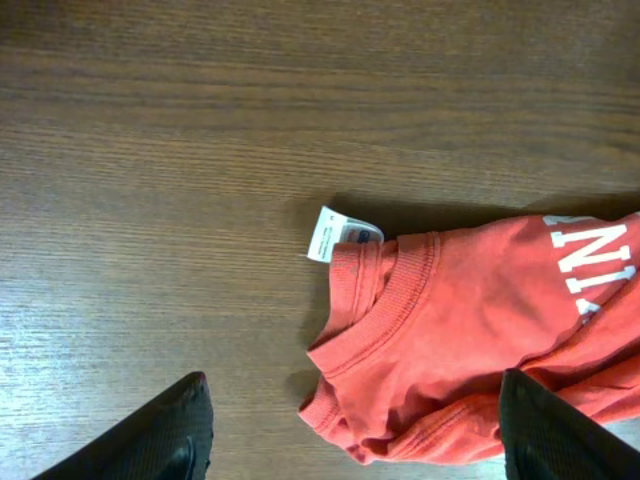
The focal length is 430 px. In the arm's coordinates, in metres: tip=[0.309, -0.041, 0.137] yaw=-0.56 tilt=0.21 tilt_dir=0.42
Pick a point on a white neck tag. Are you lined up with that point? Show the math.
White neck tag: at (340, 228)
Spot straight below the gripper: (325, 231)
Error right in the picture ~ 0.007 m
Error up in the picture ~ 0.002 m
Picture right, in the arm's axes = (cos(yaw), sin(yaw)) = (cos(-0.56), sin(-0.56)) = (0.847, -0.531)
Picture up, in the arm's axes = (-sin(yaw), cos(yaw)) = (0.531, 0.847)
Move = error right * picture right + error up * picture up = 0.007 * (0.847, -0.531) + 0.002 * (0.531, 0.847) = (0.007, -0.002) m
Goal = tip + move = (0.309, -0.041) + (0.007, -0.002) = (0.316, -0.043) m
Length of the move = sqrt(0.007**2 + (-0.002)**2) = 0.007 m
Lined up (within 0.02 m)? 0.007 < 0.02, so yes
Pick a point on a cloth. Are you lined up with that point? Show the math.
Cloth: at (580, 299)
Spot straight below the gripper: (325, 231)
Error right in the picture ~ 0.142 m
Error up in the picture ~ -0.038 m
Picture right, in the arm's axes = (cos(yaw), sin(yaw)) = (cos(-0.56), sin(-0.56)) = (0.847, -0.531)
Picture up, in the arm's axes = (-sin(yaw), cos(yaw)) = (0.531, 0.847)
Move = error right * picture right + error up * picture up = 0.142 * (0.847, -0.531) + (-0.038) * (0.531, 0.847) = (0.100, -0.108) m
Goal = tip + move = (0.309, -0.041) + (0.100, -0.108) = (0.409, -0.149) m
Length of the move = sqrt(0.100**2 + (-0.108)**2) = 0.147 m
Lined up (within 0.02 m)? 0.147 >= 0.02, so no
